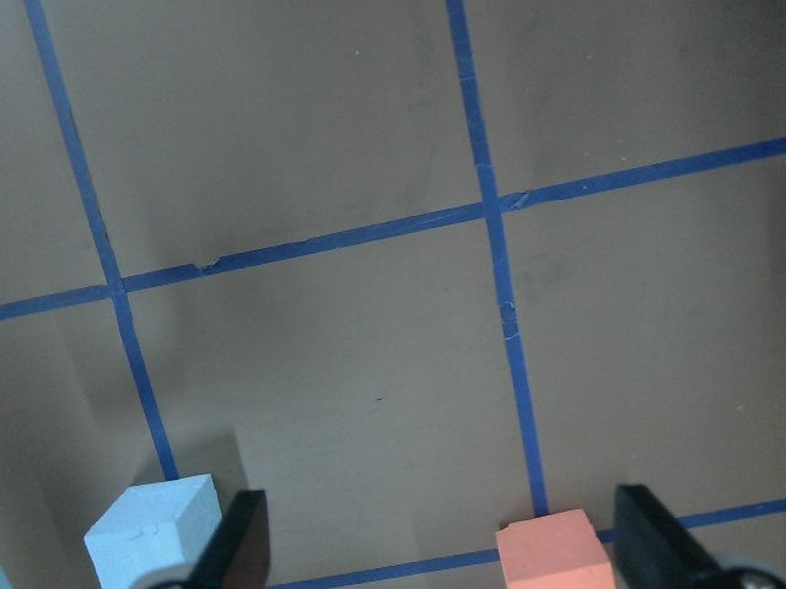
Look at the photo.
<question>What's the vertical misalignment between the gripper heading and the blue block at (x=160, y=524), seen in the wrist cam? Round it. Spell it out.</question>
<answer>ten centimetres down</answer>
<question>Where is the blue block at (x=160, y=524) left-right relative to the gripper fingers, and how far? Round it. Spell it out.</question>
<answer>fifteen centimetres to the left</answer>
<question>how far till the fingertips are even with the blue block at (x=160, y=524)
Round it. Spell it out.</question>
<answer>seventeen centimetres</answer>
